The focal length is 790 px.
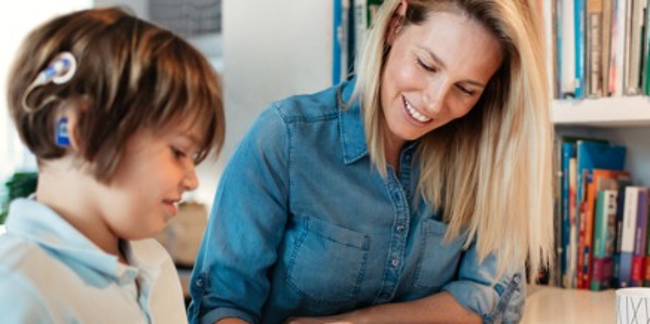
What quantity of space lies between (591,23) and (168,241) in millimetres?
830

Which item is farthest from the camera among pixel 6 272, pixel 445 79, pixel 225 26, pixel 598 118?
pixel 225 26

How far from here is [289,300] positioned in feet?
3.51

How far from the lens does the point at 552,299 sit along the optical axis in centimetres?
140

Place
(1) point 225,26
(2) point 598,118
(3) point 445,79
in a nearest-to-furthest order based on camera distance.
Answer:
(3) point 445,79, (2) point 598,118, (1) point 225,26

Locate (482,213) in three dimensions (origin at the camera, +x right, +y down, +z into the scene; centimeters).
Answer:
(23, 8, 115)

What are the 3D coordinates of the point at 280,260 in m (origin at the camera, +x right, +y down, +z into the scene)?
(-0.06, 0.13, 1.05)

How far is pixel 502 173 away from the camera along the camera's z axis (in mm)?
1169

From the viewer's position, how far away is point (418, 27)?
1.06 meters

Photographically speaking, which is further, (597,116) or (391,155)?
(597,116)

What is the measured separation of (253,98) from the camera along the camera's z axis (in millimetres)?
1762

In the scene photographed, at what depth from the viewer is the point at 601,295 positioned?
1426mm

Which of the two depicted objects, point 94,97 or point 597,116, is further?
point 597,116

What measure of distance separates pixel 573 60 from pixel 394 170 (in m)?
0.50

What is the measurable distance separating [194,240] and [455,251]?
567 millimetres

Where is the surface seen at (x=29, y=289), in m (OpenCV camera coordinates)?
(-0.18, 0.08, 0.48)

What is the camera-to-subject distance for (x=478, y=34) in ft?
3.42

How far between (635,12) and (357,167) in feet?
2.07

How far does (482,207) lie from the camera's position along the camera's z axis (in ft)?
3.80

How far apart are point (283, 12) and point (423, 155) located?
2.08 feet

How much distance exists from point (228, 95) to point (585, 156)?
31.2 inches

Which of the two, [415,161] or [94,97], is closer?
[94,97]

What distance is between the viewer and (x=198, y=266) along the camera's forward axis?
101cm
